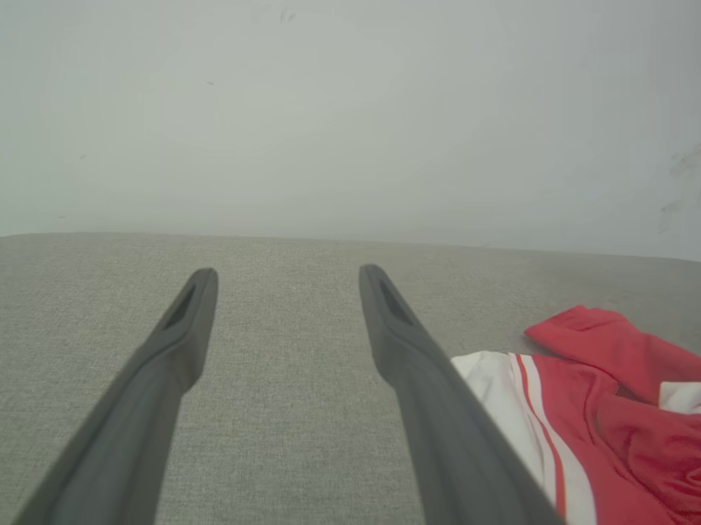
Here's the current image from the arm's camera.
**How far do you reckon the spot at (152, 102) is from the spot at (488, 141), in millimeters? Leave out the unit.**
534

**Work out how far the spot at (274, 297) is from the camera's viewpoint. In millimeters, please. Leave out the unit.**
331

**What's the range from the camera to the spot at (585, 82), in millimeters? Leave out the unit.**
585

